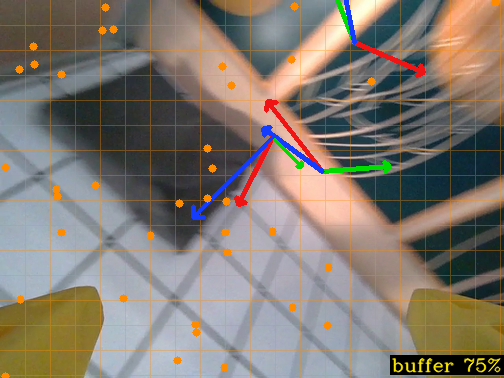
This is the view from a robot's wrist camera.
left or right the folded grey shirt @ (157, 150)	left
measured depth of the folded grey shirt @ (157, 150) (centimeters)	39
